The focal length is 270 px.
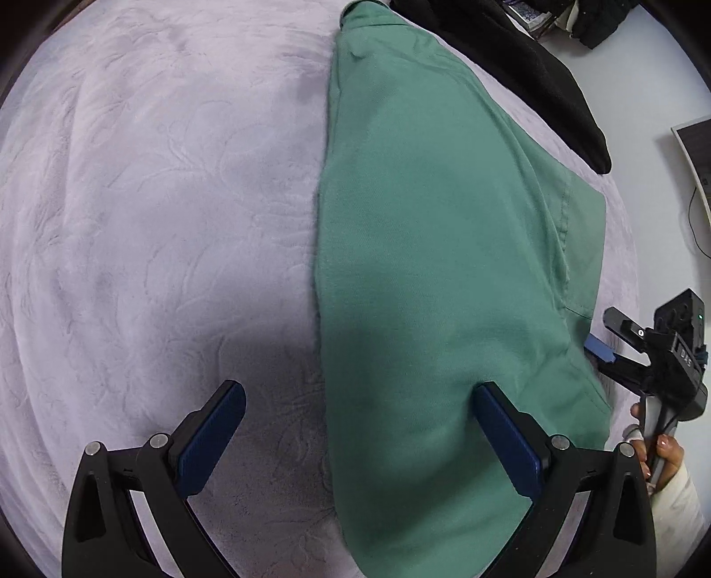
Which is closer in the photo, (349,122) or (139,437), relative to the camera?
(139,437)

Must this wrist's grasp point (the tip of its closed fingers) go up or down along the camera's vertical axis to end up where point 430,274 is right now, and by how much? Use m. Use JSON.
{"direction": "up", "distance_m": 0.048}

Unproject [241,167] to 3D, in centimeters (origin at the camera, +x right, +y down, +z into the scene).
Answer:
(-6.4, -7.5, 12.9)

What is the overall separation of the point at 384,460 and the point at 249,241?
0.399 feet

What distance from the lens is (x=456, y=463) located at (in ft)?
0.356

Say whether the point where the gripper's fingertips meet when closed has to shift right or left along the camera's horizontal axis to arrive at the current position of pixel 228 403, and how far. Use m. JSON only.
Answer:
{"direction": "left", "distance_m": 0.051}

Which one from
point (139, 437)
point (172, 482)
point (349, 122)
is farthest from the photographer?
point (349, 122)

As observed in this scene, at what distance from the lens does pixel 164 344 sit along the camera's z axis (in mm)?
107

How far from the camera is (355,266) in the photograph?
4.66 inches

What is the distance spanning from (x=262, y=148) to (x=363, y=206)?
0.074 meters

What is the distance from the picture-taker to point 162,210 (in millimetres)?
113

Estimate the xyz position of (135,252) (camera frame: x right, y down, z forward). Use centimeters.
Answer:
(-11.4, -2.6, 10.5)

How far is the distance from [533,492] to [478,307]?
0.088 metres

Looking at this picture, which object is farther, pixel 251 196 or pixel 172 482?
pixel 251 196

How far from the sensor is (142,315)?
4.10 inches

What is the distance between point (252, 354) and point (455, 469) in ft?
0.368

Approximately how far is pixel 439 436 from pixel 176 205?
6.86 inches

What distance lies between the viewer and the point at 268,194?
0.132 metres

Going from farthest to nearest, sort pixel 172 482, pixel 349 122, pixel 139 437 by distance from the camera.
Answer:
pixel 349 122
pixel 139 437
pixel 172 482

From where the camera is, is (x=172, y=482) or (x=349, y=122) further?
(x=349, y=122)

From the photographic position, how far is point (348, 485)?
113mm

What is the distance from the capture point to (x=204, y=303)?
117 millimetres

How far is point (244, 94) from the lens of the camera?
5.26 inches

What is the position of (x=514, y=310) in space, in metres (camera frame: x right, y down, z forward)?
(0.085, 0.004, 0.131)

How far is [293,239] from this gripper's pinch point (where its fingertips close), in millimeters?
75

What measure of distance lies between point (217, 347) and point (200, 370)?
1.4 cm

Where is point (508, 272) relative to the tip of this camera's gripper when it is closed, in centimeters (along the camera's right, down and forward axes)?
(8.4, -5.2, 0.5)
